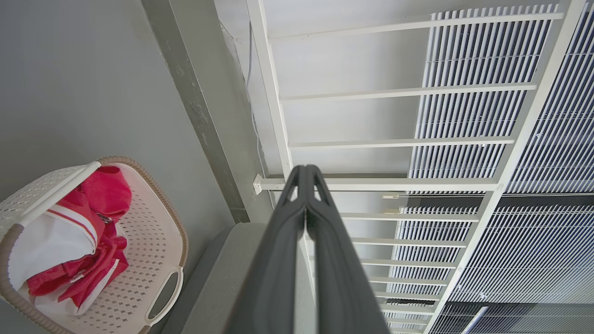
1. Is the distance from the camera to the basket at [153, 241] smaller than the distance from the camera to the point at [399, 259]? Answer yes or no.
yes
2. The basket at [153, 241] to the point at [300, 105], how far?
768 mm
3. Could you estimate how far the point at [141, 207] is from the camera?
448 mm
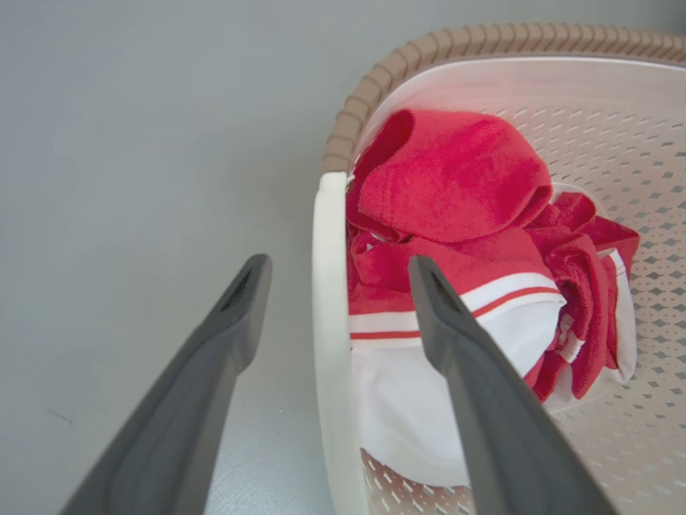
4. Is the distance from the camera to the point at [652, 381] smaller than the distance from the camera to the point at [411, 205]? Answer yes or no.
no
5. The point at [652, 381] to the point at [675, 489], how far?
89 mm
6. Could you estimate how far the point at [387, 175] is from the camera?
156 mm
